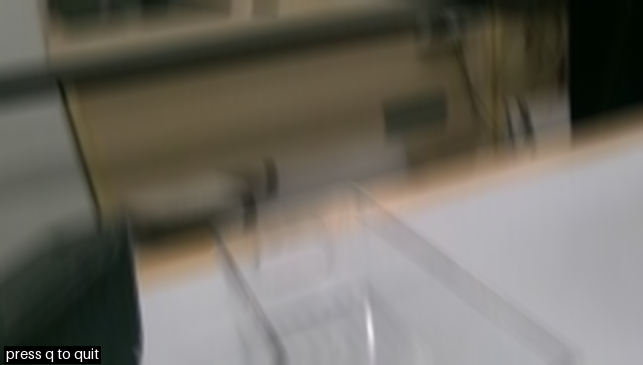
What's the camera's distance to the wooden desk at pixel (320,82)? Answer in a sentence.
The distance between the lens and the wooden desk at pixel (320,82) is 160.0 cm.
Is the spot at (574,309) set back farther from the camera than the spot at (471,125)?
No
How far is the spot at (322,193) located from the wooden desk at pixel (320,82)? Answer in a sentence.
Taking depth into account, the spot at (322,193) and the wooden desk at pixel (320,82) are 70.0 cm apart.
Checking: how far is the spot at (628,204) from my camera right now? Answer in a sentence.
The z-distance from the camera to the spot at (628,204) is 48.7 cm.
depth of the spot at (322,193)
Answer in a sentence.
From the viewpoint of this photo, the spot at (322,193) is 222.6 cm away.
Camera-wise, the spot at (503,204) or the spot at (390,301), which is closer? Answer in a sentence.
In this photo, of the spot at (503,204) and the spot at (390,301), the one closer to the camera is the spot at (390,301).
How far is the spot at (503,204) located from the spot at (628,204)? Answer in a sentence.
Between the spot at (503,204) and the spot at (628,204), the distance is 10.4 cm.
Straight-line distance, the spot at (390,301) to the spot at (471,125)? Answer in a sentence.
In the real scene, the spot at (390,301) and the spot at (471,125) are separated by 161.2 cm, point to point.
